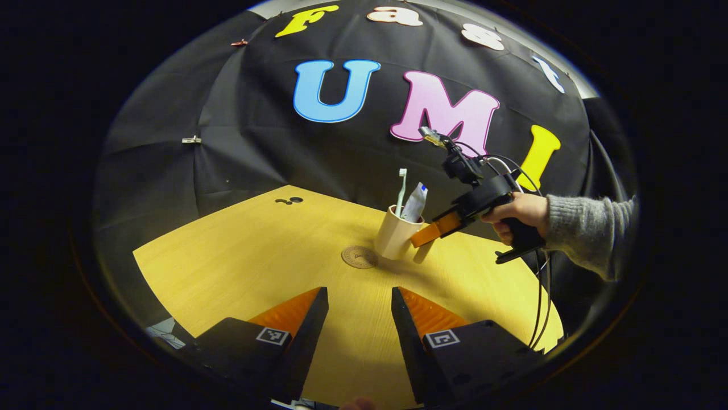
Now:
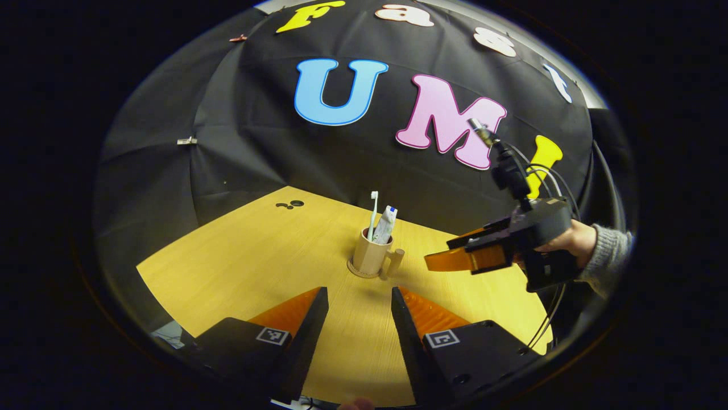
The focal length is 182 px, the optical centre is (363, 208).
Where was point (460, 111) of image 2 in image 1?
[453, 104]
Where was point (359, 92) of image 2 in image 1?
[353, 90]
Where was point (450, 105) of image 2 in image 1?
[442, 98]
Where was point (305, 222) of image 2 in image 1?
[304, 217]
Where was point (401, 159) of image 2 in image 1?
[397, 152]
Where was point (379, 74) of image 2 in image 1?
[372, 72]
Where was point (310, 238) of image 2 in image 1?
[306, 230]
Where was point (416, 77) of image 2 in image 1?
[408, 74]
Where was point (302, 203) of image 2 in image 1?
[302, 199]
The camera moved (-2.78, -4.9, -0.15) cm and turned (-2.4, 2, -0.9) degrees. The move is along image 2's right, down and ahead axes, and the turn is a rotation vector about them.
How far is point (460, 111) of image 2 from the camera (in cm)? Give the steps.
In image 1: (453, 104)
Lens distortion: too large to triangulate
Depth by eye ≈ 45.5 cm
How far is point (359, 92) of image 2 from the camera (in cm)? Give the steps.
In image 1: (353, 90)
Lens distortion: too large to triangulate
Depth by eye ≈ 48.2 cm
